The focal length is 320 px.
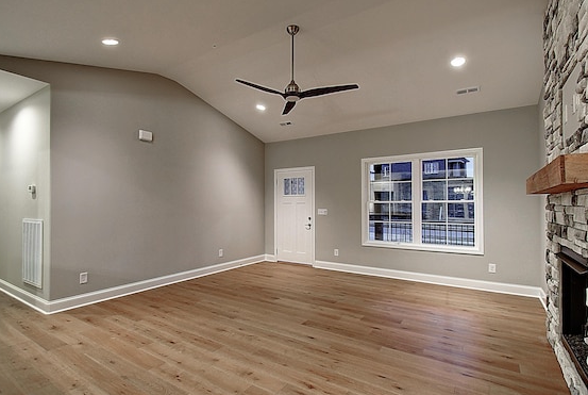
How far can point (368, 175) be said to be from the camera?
6223 mm

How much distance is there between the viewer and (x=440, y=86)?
4633 millimetres

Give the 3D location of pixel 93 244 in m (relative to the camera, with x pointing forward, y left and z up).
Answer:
(4.27, 2.79, -0.65)

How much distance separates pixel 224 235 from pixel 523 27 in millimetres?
5371

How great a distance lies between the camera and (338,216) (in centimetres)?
645

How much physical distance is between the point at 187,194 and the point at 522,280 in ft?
18.0

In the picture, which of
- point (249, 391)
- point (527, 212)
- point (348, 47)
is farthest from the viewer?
point (527, 212)

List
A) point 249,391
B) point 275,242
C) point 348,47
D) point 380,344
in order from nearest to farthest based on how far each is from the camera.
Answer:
point 249,391 < point 380,344 < point 348,47 < point 275,242

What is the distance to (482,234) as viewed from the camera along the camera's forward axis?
200 inches

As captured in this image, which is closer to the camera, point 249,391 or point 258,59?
point 249,391

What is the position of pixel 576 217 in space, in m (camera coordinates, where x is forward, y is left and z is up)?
(2.21, -1.89, -0.14)

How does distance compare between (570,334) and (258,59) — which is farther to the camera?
(258,59)

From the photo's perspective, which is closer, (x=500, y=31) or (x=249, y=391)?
(x=249, y=391)

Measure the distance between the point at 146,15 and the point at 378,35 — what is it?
8.23ft

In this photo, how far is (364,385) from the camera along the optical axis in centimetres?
235

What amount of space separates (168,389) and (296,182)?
5.29 m

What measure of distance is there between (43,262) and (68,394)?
2412 mm

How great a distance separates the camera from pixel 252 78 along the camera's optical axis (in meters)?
4.95

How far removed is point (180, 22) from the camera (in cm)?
341

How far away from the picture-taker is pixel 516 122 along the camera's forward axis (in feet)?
16.1

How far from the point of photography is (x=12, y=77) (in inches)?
146

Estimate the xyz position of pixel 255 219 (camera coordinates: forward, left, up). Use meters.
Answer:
(7.20, 0.89, -0.52)

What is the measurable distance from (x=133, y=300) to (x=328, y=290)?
9.44 feet
